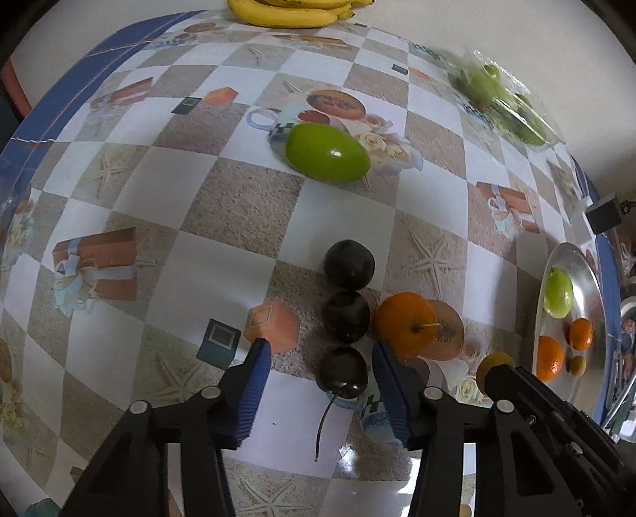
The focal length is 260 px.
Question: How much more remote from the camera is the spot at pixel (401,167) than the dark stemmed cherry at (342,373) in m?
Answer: 0.071

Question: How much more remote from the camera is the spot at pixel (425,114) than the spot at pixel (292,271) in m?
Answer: 0.067

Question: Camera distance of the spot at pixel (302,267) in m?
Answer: 0.150

